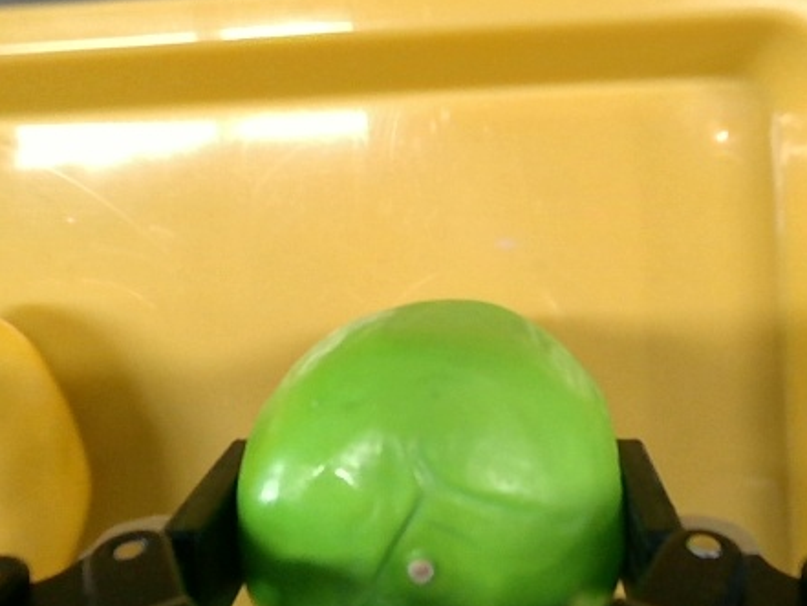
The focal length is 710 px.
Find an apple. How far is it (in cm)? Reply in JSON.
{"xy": [430, 478], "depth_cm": 11.5}
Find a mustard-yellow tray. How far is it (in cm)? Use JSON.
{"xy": [654, 160], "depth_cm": 20.8}
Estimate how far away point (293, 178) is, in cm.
21.3
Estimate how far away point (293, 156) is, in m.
0.213
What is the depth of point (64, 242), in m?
0.216
